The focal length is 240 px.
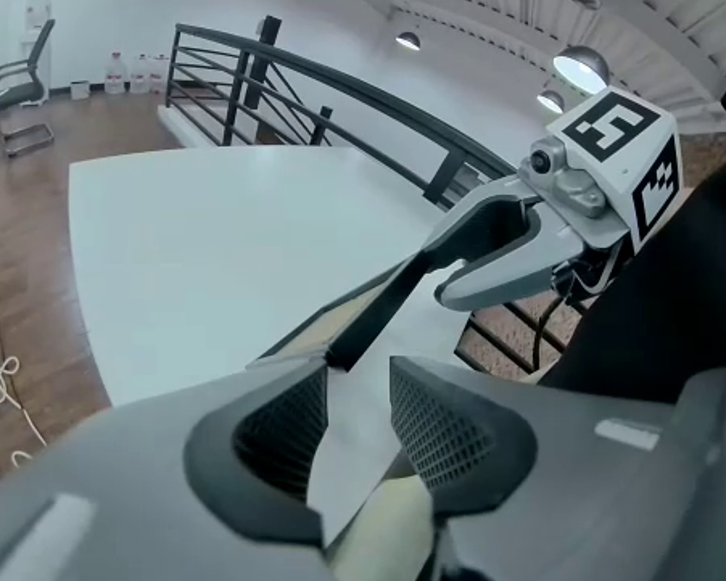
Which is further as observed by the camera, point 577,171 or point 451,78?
point 451,78

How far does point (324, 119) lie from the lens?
2.778 ft

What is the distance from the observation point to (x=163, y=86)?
1694 millimetres

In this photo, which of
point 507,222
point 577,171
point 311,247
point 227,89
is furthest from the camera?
point 227,89

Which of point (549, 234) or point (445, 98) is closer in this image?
point (549, 234)

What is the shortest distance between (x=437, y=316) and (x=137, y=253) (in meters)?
0.41

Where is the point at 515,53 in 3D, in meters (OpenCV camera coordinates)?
(2.953, -4.230, 2.740)

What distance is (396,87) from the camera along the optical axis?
384.6 cm

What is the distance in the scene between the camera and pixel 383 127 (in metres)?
3.70

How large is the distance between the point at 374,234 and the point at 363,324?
1.132ft

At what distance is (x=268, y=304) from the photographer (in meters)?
0.27

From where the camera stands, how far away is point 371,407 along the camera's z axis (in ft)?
0.80

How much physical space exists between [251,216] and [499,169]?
27.33 inches

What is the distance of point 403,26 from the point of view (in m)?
3.09

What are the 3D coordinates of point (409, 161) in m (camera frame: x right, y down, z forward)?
(0.862, -2.298, 3.924)

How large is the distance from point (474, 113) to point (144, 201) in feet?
17.25

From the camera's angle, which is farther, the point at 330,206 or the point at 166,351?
the point at 330,206

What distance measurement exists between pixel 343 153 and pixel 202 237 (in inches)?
21.16

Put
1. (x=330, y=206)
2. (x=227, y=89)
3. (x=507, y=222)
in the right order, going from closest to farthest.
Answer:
1. (x=507, y=222)
2. (x=330, y=206)
3. (x=227, y=89)

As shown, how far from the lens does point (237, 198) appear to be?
1.133ft

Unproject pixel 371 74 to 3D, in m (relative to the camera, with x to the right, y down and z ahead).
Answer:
(0.193, -4.496, 3.862)

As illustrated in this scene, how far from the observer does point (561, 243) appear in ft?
0.41

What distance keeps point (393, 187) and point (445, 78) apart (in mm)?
4938
